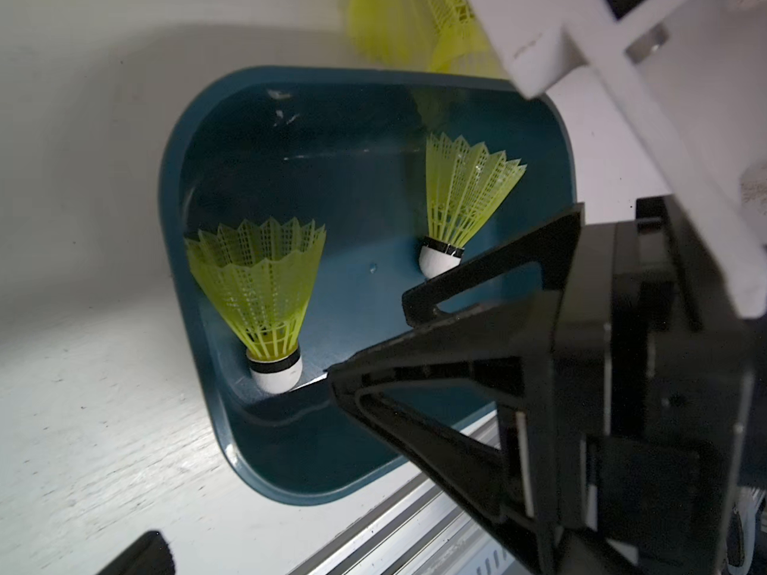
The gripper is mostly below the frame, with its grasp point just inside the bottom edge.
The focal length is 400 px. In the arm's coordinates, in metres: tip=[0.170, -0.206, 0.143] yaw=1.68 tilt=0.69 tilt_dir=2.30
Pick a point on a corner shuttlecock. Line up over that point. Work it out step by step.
Corner shuttlecock: at (257, 304)
Spot straight below the gripper: (226, 407)
Error right in the picture ≈ 0.007 m
Error up in the picture ≈ 0.051 m
Picture right, in the arm's axes = (cos(yaw), sin(yaw)) = (cos(1.68), sin(1.68)) = (-0.109, 0.994)
Picture up, in the arm's axes = (-sin(yaw), cos(yaw)) = (-0.994, -0.109)
Move = error right × picture right + error up × picture up = 0.007 × (-0.109, 0.994) + 0.051 × (-0.994, -0.109) = (-0.051, 0.001) m
Goal = tip + move = (0.170, -0.206) + (-0.051, 0.001) = (0.119, -0.205) m
Length of the move = √((-0.051)² + 0.001²) = 0.051 m
Lined up before the move (within 0.02 m)? 0.051 ≥ 0.02, so no
